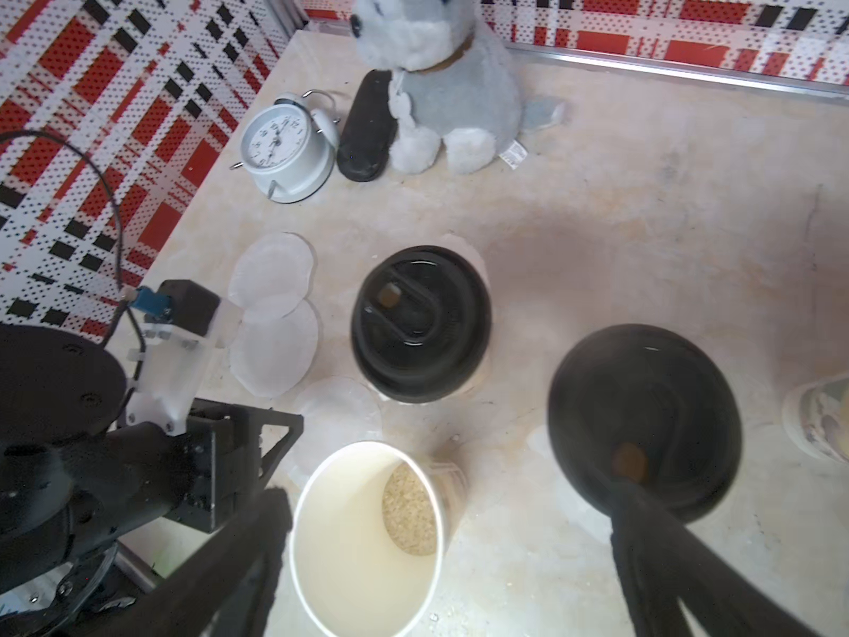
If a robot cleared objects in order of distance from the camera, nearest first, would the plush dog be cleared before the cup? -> no
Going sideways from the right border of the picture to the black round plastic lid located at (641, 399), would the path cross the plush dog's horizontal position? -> no
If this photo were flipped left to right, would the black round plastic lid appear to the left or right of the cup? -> left
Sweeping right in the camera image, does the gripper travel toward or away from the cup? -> away from
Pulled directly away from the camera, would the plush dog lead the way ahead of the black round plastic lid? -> yes
